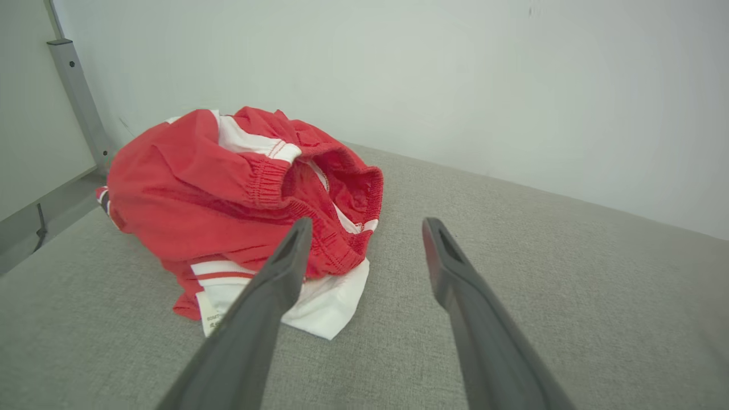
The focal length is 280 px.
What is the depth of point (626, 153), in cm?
54.9
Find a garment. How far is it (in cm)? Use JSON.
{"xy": [228, 187], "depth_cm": 16.7}
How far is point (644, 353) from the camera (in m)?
0.214
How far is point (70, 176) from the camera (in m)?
0.653
